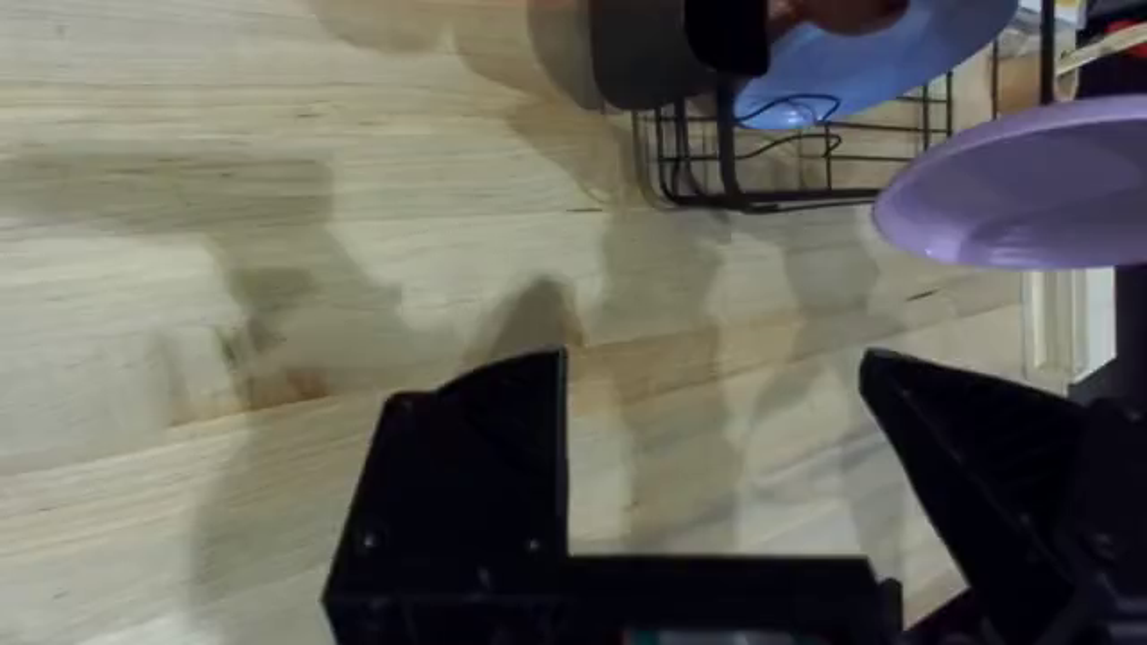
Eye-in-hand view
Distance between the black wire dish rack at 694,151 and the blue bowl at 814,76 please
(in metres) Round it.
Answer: roughly 0.10 m
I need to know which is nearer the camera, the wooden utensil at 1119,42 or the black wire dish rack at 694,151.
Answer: The black wire dish rack is closer.
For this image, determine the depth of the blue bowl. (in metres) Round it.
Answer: The depth is 0.47 m.
